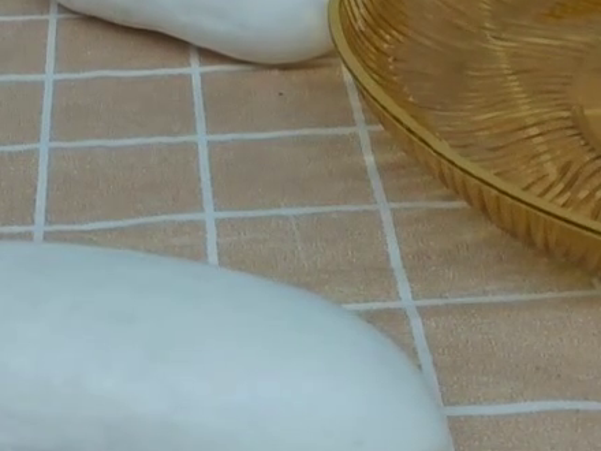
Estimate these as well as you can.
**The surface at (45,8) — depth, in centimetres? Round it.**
43

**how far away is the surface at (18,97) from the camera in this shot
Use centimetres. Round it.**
39

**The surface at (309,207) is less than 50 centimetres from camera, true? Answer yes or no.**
Yes.

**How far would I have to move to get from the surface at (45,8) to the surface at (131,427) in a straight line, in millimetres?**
229

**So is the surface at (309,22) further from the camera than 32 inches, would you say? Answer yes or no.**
No.

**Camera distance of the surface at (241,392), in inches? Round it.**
9

